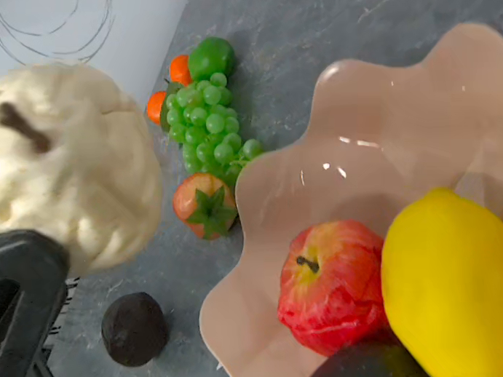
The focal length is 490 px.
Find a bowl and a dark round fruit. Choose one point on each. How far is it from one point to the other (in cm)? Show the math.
Bowl: pixel (461, 122), depth: about 27.0 cm
Dark round fruit: pixel (132, 325), depth: about 44.5 cm
Offset across the image: about 27.5 cm
Depth offset = 44.5 - 27.0 = 17.5 cm
Straight-line distance = sqrt(offset across the image^2 + depth offset^2) = sqrt(27.5^2 + 17.5^2) = 32.6 cm
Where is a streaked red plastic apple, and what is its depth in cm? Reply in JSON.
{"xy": [330, 276], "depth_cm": 24.8}
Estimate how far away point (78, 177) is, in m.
0.129
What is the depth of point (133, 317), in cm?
45.0
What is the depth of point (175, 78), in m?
0.605
